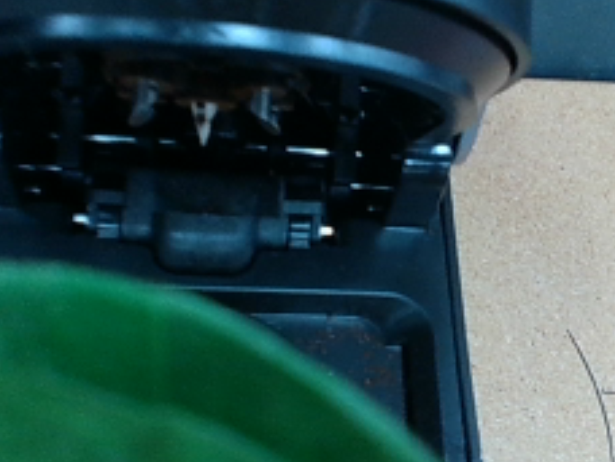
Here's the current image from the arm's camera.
Q: Q: distance between the point at (387, 79) and the point at (254, 139) in millimetres?
A: 91mm
Q: Point to the open machine, then give the depth in millimetres. Not visible? Then just say "null".
A: (203, 174), 166mm
